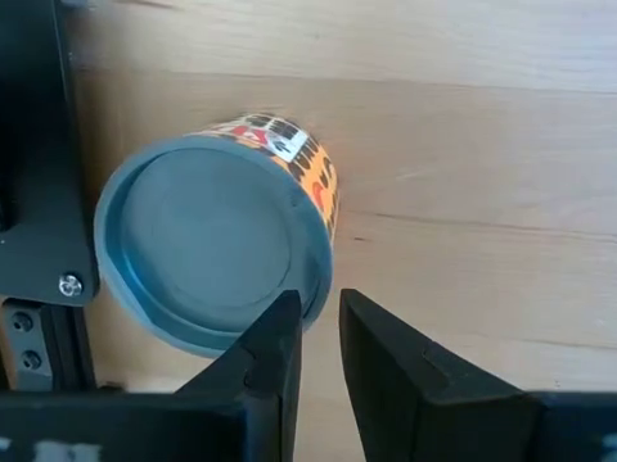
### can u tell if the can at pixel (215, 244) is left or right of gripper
Going by the photo, left.

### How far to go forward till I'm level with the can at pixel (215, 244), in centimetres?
Close to 1.2 centimetres.

